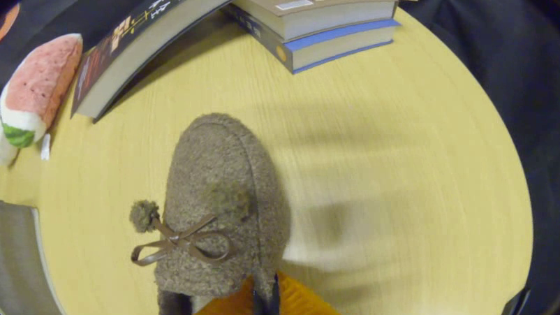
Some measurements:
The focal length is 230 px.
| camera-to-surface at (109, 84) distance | 20.3 centimetres |
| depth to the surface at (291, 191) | 17.8 centimetres |
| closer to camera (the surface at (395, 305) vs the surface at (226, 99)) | The surface at (395, 305) |
